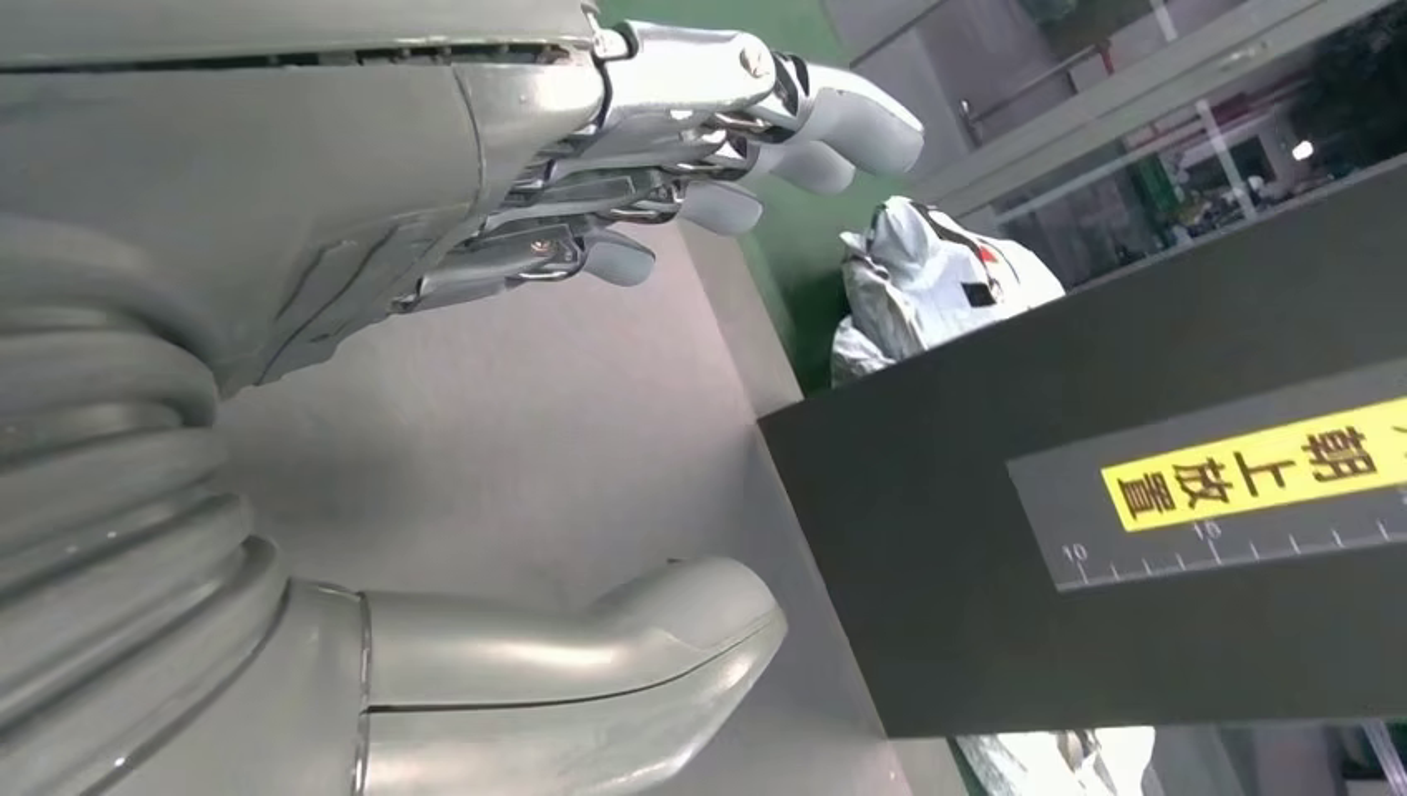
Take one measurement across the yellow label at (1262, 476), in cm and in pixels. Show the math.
Real size: about 2.3 cm
Opposite edges: (1253, 433), (1269, 506)
Size in pixels = sqrt((1269 - 1253)^2 + (506 - 433)^2) = 75 px
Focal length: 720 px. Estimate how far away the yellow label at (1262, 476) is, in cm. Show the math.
Distance = focal length * real size / size in pixels = 720 * 2.3 / 75 = 22.1 cm
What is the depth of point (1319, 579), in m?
0.21
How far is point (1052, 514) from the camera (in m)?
0.26
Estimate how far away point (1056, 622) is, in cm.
26.4
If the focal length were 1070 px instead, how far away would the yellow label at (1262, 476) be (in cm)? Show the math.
Distance = focal length * real size / size in pixels = 1070 * 2.3 / 75 = 32.8 cm
